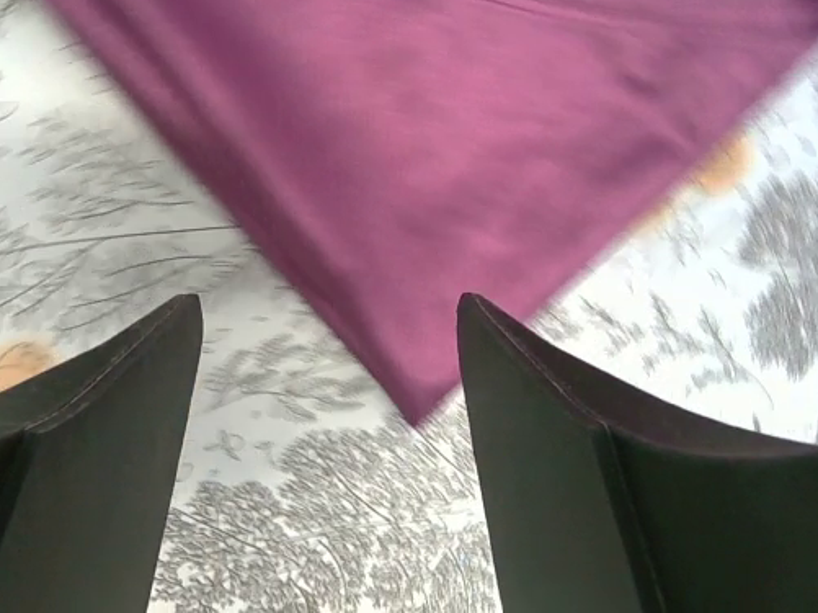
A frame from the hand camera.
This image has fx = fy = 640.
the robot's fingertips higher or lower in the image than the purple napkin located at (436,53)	lower
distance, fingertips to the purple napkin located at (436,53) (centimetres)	12
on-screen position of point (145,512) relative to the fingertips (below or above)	below
